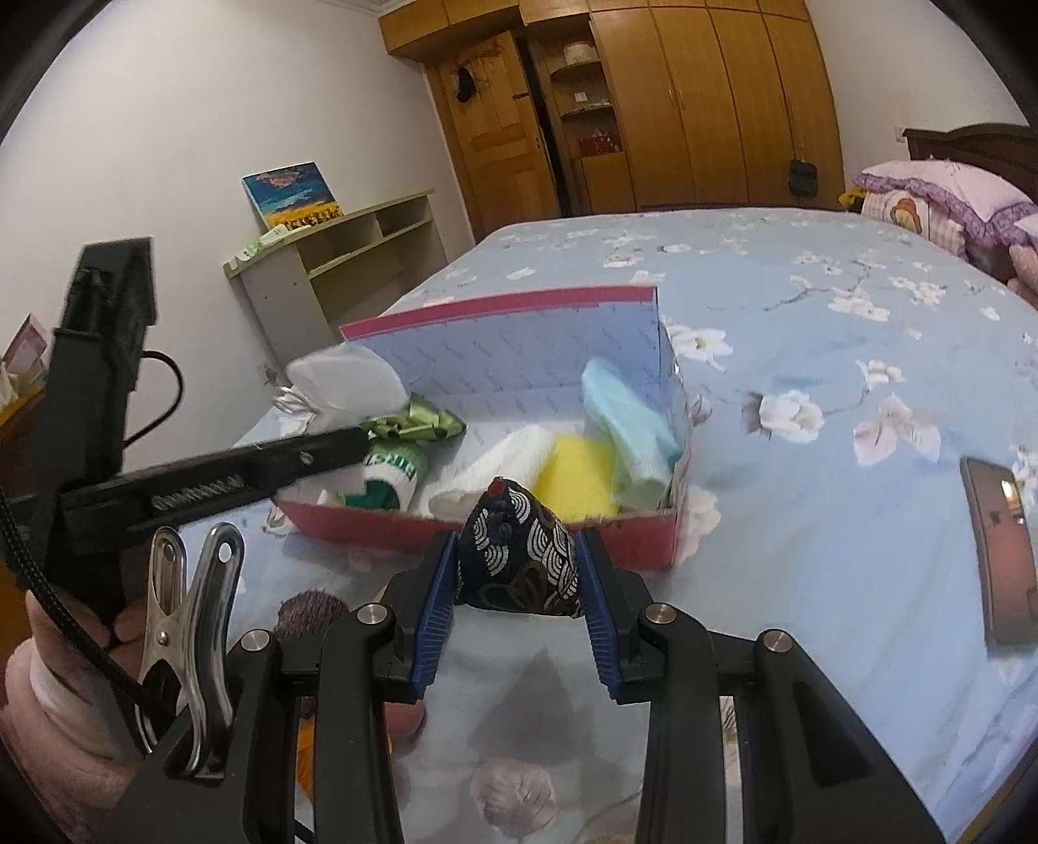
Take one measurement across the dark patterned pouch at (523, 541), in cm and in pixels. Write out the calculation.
Actual size ~ 3.7 cm
Opposite edges: (517, 613), (528, 489)
Apparent size = sqrt((528 - 517)**2 + (613 - 489)**2) = 124 px
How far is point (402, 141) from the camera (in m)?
2.181
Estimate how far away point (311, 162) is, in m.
1.471
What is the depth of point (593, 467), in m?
0.232
